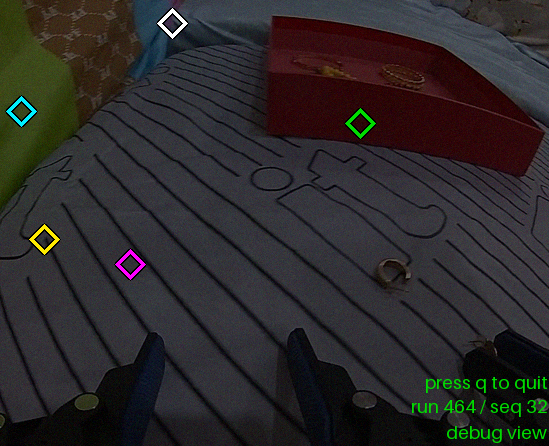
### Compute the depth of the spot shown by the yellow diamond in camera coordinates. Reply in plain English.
It's 148 mm away.

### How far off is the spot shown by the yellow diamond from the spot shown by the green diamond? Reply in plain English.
It comes to 216 mm.

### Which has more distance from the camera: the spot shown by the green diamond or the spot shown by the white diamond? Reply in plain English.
The spot shown by the white diamond is more distant.

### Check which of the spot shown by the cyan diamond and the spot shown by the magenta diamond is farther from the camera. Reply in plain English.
The spot shown by the cyan diamond is the farther one.

